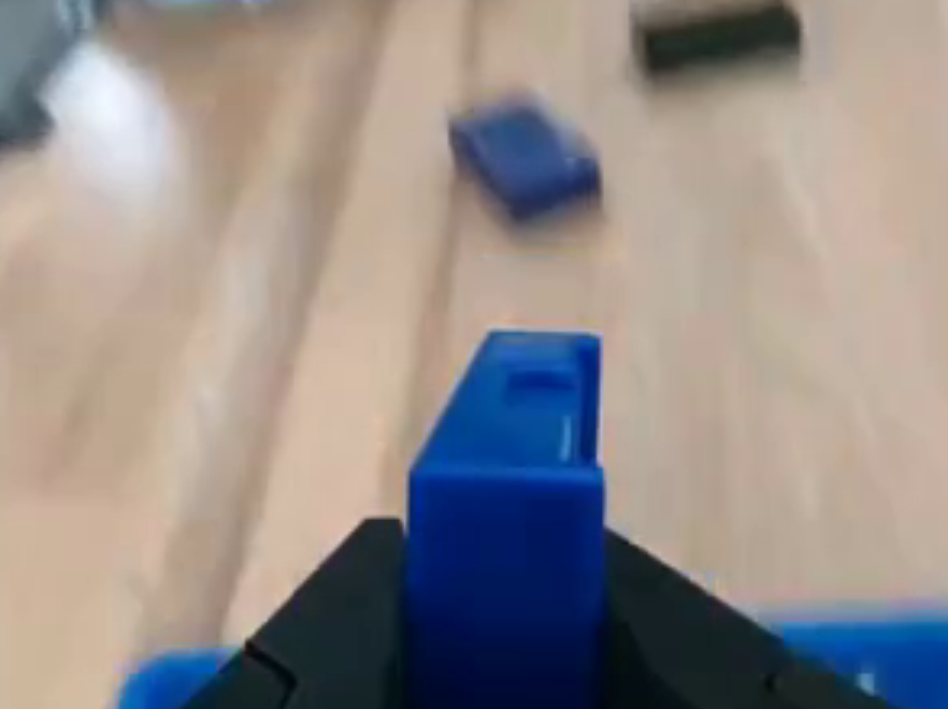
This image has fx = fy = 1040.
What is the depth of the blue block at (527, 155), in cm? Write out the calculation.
True span ≈ 4.1 cm
Edges: (475, 174), (581, 136)
Apparent span = √((581 - 475)² + (174 - 136)²) = 113 px
Depth = focal length × true span / apparent span = 1040 × 4.1 / 113 = 37.7 cm
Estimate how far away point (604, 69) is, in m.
0.44
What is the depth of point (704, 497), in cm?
27.0
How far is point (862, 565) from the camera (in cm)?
24.5
